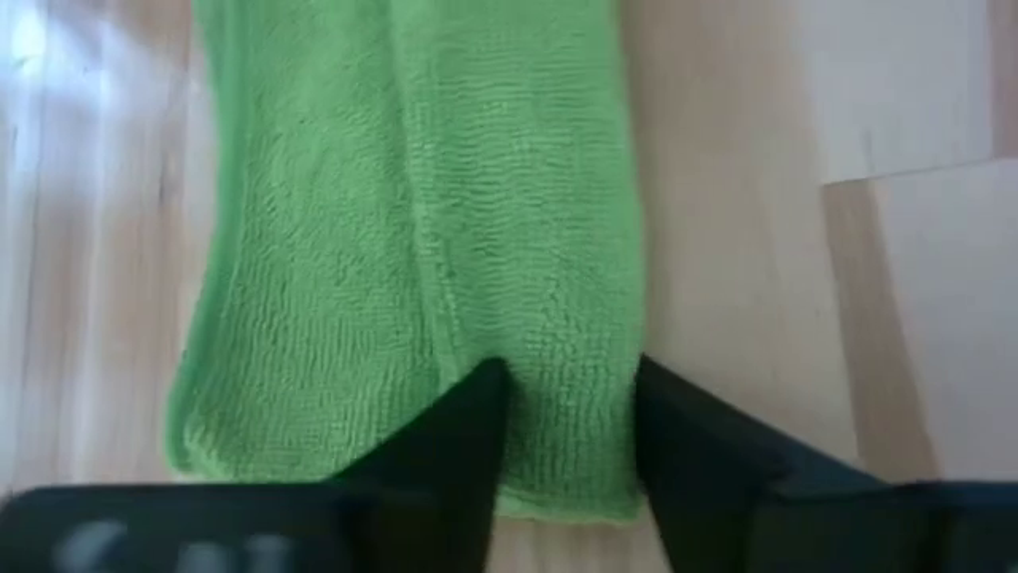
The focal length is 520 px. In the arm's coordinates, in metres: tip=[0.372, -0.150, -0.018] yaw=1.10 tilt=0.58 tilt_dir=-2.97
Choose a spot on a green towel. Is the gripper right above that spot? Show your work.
Green towel: pixel (425, 244)
Where the gripper would land: (561, 381)
Gap right in the picture ≈ -0.026 m
Gap up in the picture ≈ 0.029 m
Picture right, in the arm's axes = (cos(yaw), sin(yaw)) = (cos(1.10), sin(1.10)) = (0.454, 0.891)
Picture up, in the arm's axes = (-sin(yaw), cos(yaw)) = (-0.891, 0.454)
Move = gap right × picture right + gap up × picture up = -0.026 × (0.454, 0.891) + 0.029 × (-0.891, 0.454) = (-0.038, -0.010) m
Goal = tip + move = (0.372, -0.150) + (-0.038, -0.010) = (0.334, -0.160) m
Length of the move = √((-0.038)² + (-0.010)²) = 0.039 m
Lined up (within 0.02 m)? 0.039 ≥ 0.02, so no
